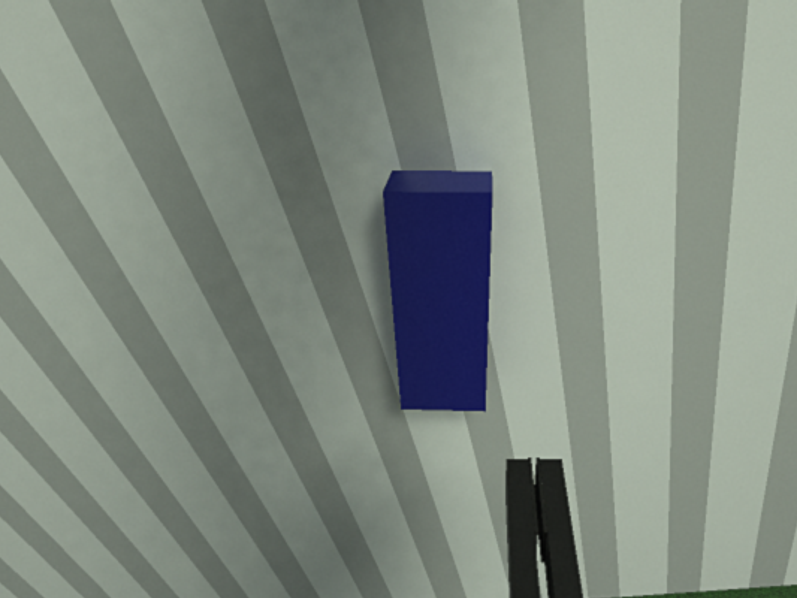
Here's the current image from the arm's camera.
Compute the depth of the block in camera coordinates. In mm, please. Number only.

228

The block right of the gripper?

no

How big is the sideways gap from the hand to pixel (633, 100), and which way, in mm? Number only. Use signs: + is left.

-44

how far left-right is pixel (643, 114) relative to the hand
In mm, please. Number only. Count left as positive.

-49

